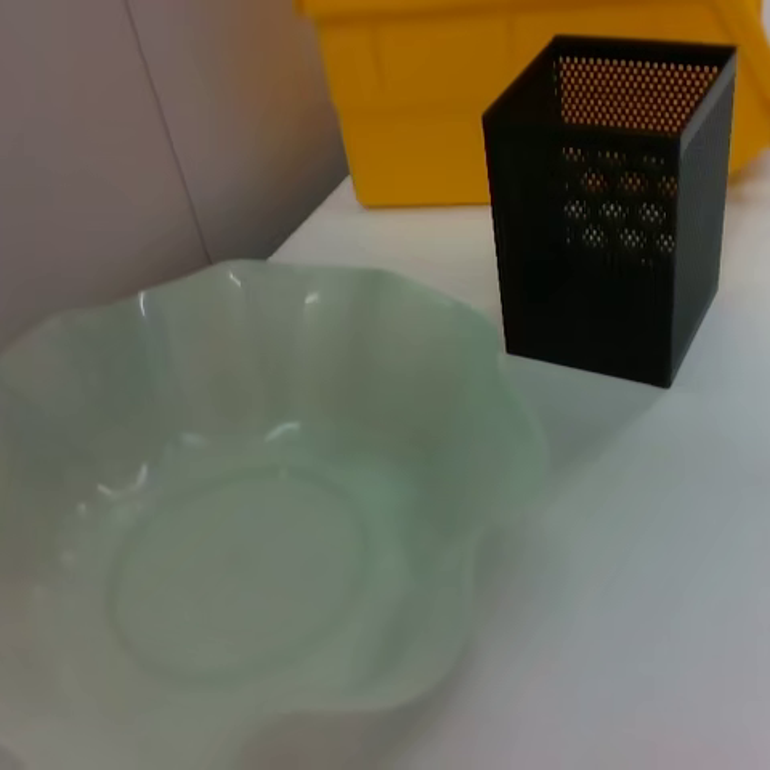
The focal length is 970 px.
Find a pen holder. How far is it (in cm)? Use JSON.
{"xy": [613, 243], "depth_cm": 35.2}
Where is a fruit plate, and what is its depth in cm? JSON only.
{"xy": [236, 562], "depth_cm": 34.2}
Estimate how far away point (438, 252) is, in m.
0.478
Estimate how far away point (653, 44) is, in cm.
37.2
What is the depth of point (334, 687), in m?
0.303
